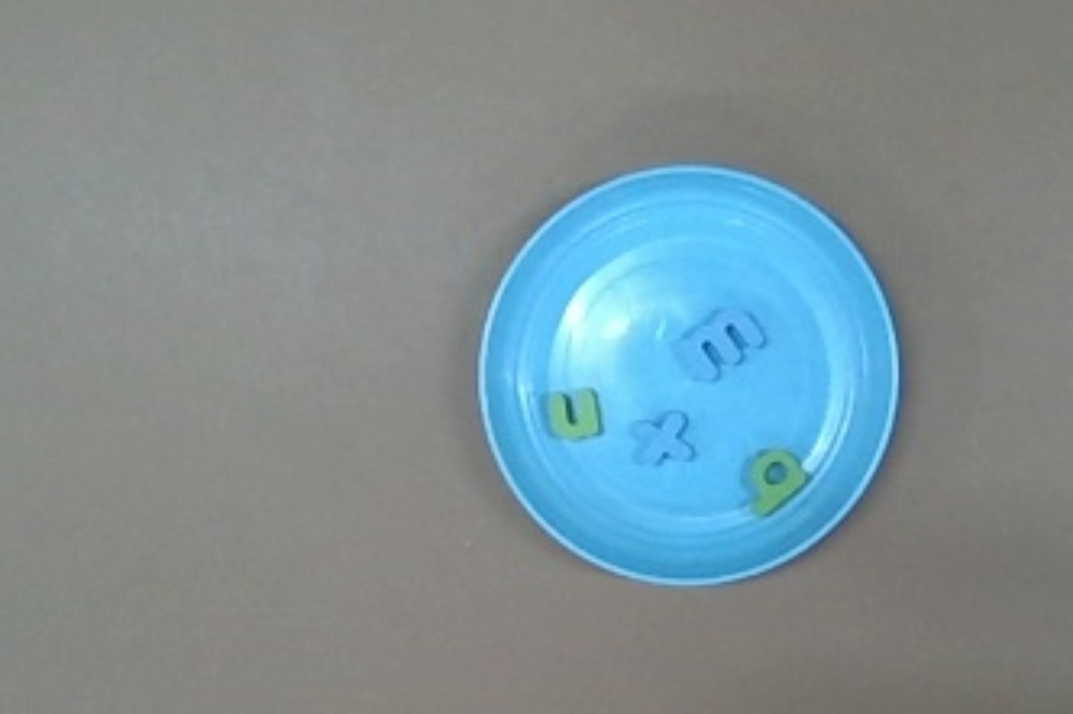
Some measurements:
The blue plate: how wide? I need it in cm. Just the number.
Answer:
19.9
